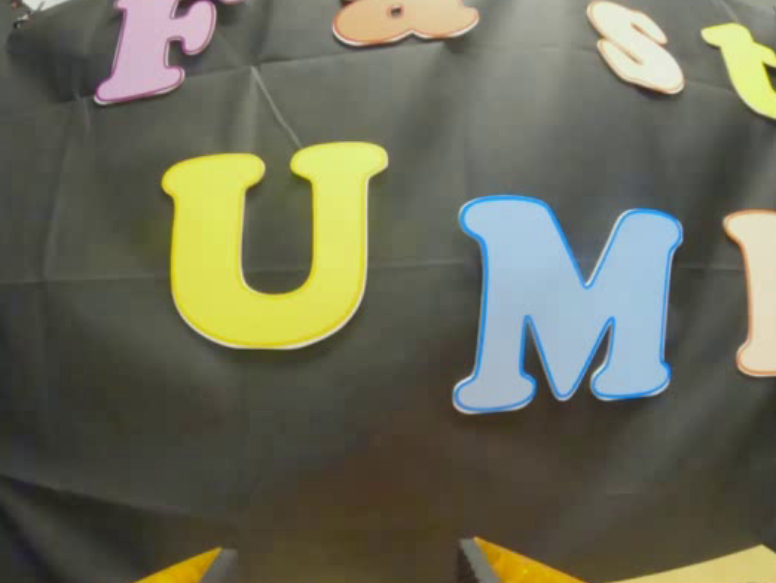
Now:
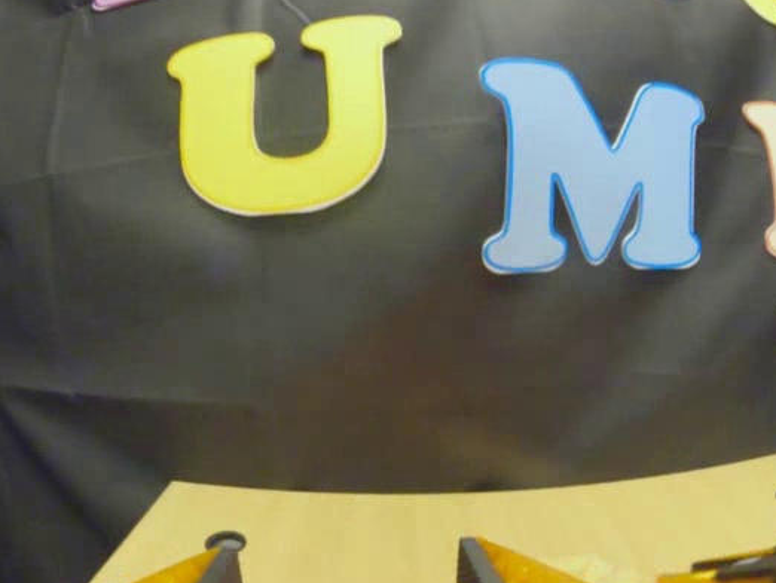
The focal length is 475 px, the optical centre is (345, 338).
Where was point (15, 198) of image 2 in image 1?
[13, 296]
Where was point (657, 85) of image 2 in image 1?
[637, 211]
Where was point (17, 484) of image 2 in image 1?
[0, 561]
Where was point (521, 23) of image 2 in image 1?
[506, 144]
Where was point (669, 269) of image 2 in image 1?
[637, 398]
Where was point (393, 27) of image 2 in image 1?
[379, 156]
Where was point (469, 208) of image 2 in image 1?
[442, 351]
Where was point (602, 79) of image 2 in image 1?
[582, 206]
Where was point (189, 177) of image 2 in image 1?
[178, 304]
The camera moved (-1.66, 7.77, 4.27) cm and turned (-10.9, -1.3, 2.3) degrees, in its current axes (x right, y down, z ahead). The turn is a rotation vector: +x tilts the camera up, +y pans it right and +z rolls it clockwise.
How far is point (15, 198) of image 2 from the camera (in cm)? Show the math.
In image 1: (13, 296)
Lens distortion: too large to triangulate
Depth by eye ~ 63.0 cm
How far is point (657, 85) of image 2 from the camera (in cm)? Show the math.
In image 1: (637, 211)
Lens distortion: too large to triangulate
Depth by eye ~ 50.1 cm
